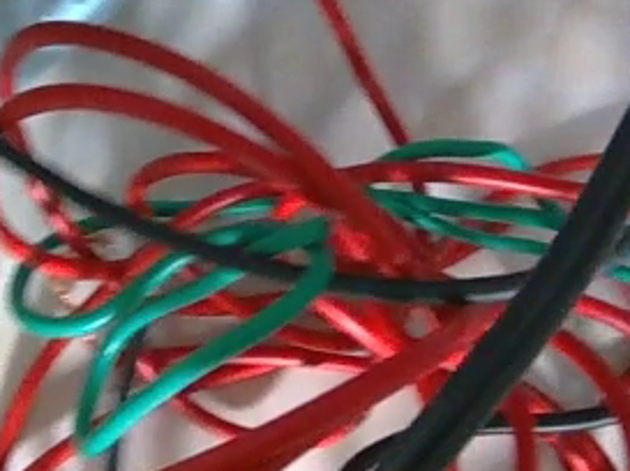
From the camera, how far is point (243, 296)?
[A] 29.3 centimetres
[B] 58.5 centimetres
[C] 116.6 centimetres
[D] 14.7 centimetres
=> [D] 14.7 centimetres
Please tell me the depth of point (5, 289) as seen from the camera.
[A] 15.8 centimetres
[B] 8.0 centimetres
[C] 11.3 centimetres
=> [A] 15.8 centimetres
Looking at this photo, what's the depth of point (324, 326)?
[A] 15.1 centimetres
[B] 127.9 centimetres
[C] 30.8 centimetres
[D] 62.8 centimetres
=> [A] 15.1 centimetres
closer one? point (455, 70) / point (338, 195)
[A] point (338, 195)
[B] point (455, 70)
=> [A] point (338, 195)
